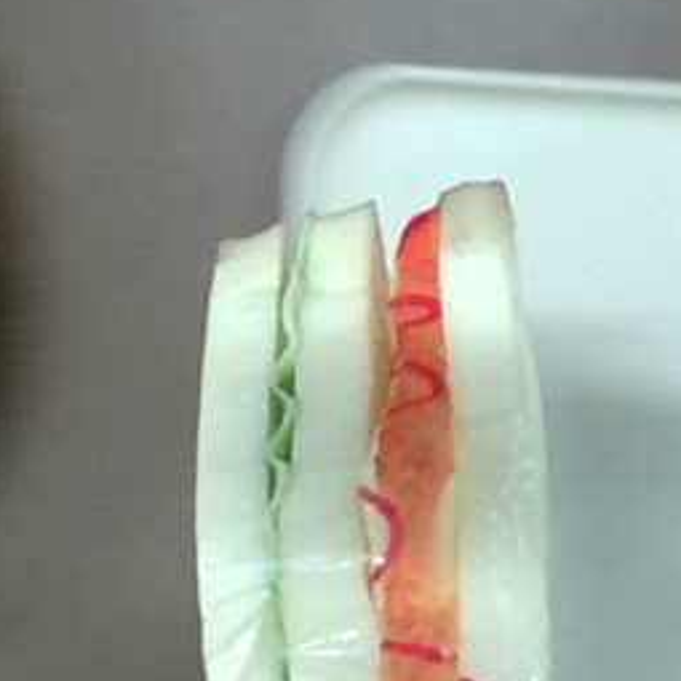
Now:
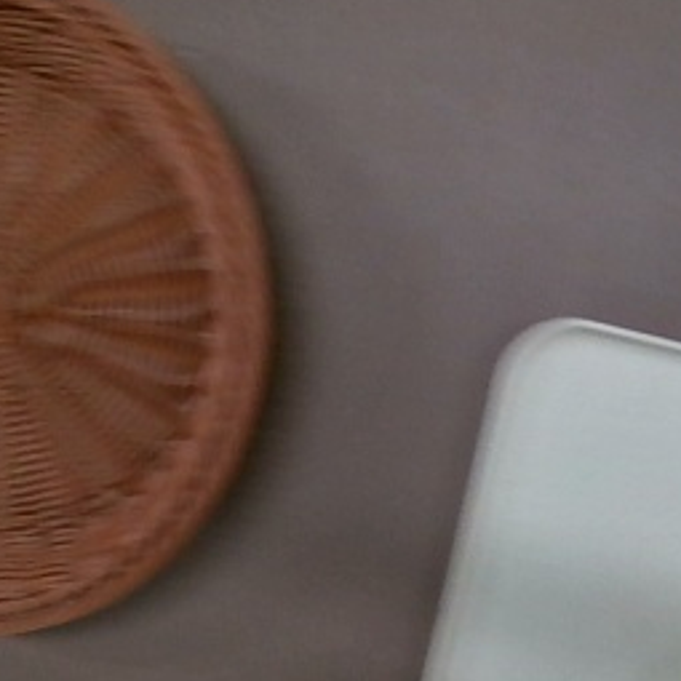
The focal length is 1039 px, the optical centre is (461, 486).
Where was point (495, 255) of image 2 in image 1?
out of view
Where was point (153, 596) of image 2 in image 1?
out of view
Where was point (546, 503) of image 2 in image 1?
hidden
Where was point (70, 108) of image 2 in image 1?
out of view
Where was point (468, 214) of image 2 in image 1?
out of view
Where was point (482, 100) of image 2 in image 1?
out of view
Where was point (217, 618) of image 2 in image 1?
out of view
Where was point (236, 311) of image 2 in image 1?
out of view
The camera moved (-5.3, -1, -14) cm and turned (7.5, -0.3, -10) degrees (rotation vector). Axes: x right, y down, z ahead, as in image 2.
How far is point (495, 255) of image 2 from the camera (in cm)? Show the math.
In image 1: out of view, so can't triangulate
Estimated depth ≈ 47.0 cm
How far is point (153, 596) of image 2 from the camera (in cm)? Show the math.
In image 1: out of view, so can't triangulate
Estimated depth ≈ 51.2 cm
